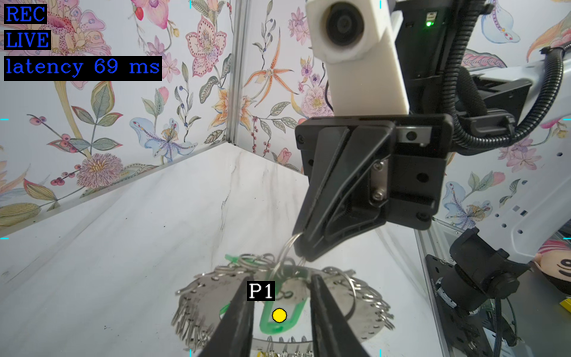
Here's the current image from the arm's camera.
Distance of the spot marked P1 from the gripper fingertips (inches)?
Approx. 0.9 inches
